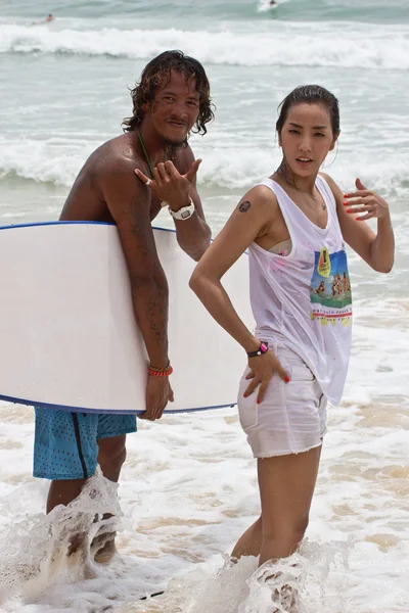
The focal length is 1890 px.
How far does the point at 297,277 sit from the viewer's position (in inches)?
199

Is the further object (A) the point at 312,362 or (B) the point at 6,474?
(B) the point at 6,474

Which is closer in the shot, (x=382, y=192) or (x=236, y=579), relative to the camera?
(x=236, y=579)

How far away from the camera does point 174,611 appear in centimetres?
591

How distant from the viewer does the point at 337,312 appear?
5160 mm

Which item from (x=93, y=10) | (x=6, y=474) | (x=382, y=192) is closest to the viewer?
(x=6, y=474)

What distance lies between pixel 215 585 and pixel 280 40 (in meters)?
32.7

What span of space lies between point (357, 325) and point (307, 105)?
22.8 feet

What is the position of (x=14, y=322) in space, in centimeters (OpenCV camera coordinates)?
(-57, 5, 566)

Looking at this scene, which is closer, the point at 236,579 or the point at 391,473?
the point at 236,579

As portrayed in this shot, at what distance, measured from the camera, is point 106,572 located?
640cm

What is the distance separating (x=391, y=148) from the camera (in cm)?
2359

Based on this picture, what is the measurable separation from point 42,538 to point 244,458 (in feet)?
7.91

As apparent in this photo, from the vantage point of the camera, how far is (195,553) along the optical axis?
22.2ft

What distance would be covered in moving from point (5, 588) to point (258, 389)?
1.41 m

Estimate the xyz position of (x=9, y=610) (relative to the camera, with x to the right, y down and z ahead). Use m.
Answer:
(-0.60, 0.94, 5.86)

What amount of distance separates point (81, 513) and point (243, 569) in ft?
2.63

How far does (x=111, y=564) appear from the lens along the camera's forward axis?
653 cm

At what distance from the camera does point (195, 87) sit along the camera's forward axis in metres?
5.82

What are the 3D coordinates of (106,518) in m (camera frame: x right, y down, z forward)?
(-0.34, 0.73, 6.49)

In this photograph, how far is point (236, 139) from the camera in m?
24.8

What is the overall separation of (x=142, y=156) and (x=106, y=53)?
3272 centimetres

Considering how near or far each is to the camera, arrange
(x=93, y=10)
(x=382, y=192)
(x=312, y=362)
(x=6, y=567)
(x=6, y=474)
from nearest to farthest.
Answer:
(x=312, y=362) → (x=6, y=567) → (x=6, y=474) → (x=382, y=192) → (x=93, y=10)
